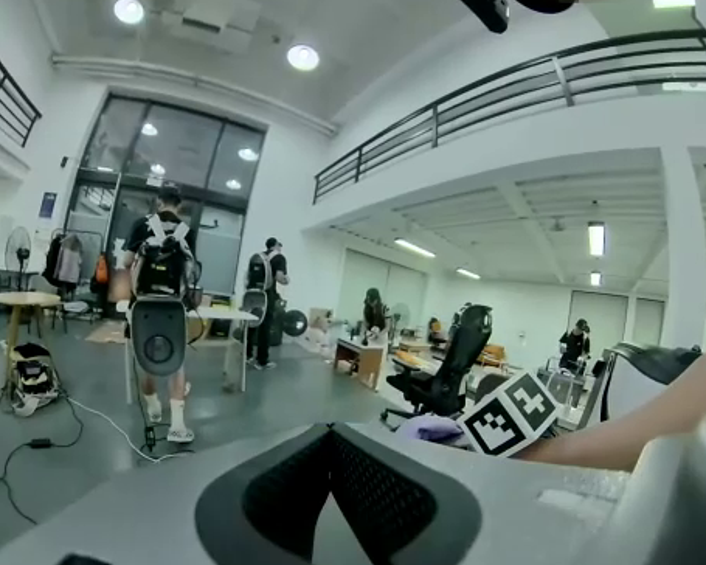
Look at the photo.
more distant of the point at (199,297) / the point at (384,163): point at (384,163)
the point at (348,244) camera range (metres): 6.0
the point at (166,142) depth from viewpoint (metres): 3.7
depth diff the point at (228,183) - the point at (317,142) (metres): -0.8
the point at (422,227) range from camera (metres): 4.5
